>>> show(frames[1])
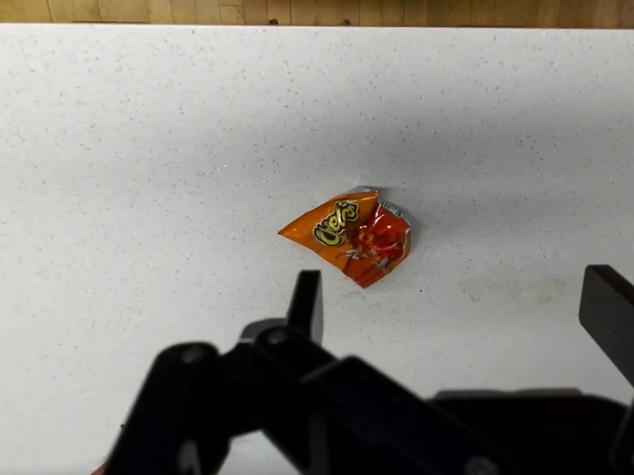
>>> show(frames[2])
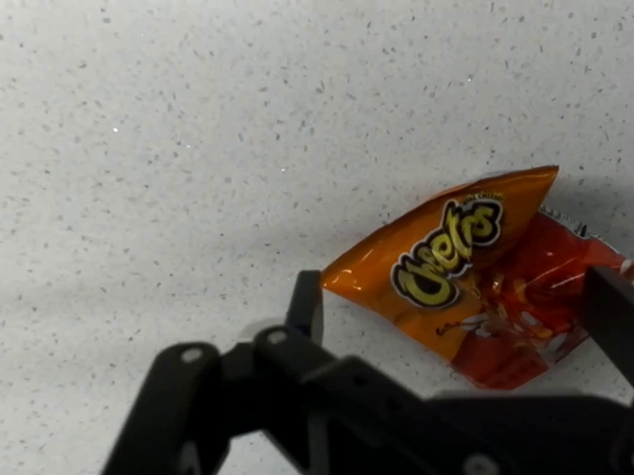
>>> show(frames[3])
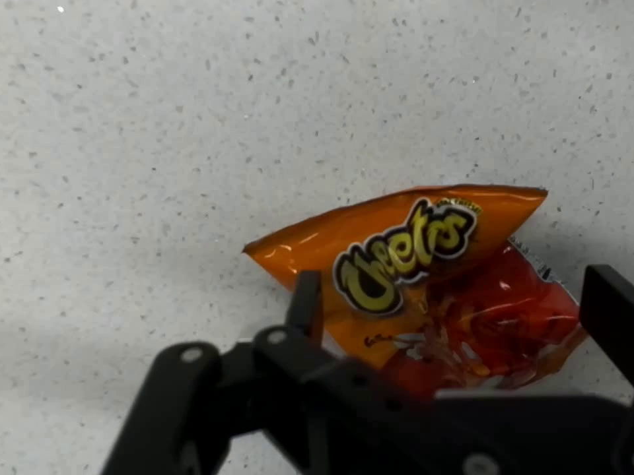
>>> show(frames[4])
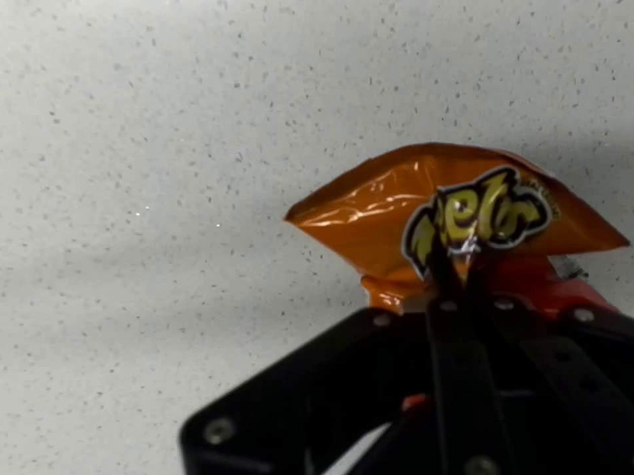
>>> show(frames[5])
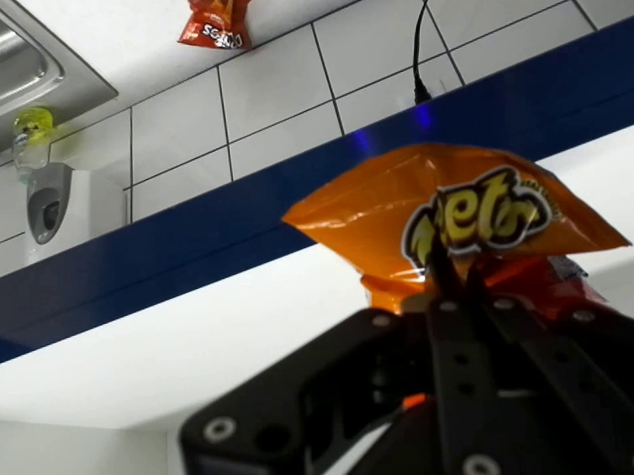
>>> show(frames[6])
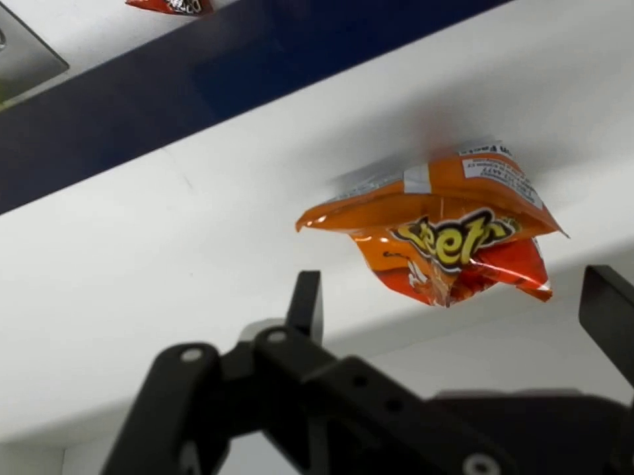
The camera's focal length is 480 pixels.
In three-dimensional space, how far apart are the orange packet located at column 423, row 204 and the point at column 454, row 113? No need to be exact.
41mm
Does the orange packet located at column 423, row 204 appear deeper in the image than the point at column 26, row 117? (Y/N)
N
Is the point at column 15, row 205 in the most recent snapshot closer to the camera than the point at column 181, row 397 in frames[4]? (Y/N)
Y
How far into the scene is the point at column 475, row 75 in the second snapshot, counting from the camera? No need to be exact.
219mm
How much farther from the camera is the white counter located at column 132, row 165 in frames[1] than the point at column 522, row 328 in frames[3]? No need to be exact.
313mm
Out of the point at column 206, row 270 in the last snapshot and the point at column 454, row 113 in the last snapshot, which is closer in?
the point at column 454, row 113 in the last snapshot
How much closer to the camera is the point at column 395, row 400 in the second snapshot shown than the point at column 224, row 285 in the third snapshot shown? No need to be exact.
146mm
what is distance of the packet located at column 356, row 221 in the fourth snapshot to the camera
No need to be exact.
152mm
